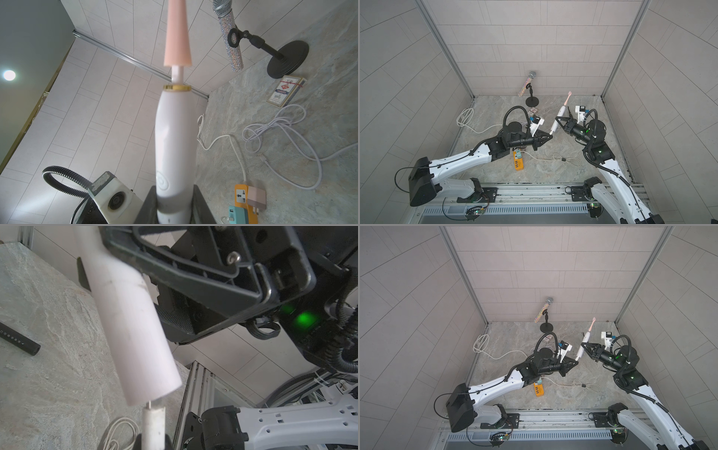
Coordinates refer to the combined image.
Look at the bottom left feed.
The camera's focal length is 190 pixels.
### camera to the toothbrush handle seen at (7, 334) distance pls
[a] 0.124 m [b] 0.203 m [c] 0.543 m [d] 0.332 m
d

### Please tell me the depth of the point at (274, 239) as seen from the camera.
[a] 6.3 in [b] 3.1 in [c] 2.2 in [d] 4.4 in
d

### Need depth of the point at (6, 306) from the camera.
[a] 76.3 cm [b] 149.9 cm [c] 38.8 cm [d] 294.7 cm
c

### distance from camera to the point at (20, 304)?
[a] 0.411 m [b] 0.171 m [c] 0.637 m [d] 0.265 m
a

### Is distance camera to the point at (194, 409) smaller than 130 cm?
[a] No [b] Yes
b

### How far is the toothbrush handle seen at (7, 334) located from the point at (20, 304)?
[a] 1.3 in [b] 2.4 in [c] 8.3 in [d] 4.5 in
d

